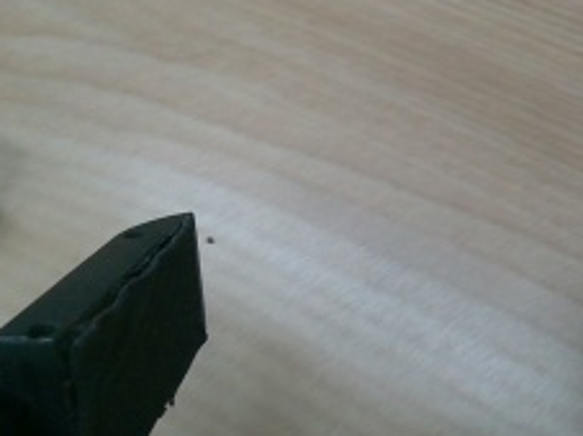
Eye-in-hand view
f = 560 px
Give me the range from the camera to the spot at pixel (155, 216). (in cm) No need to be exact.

14 cm

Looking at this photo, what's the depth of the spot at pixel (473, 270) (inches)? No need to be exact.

5 in

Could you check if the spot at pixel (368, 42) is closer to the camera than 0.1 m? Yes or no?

no

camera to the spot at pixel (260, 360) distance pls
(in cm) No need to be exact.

12 cm

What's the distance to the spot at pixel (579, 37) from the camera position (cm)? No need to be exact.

13 cm

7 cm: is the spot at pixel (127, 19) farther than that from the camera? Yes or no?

yes

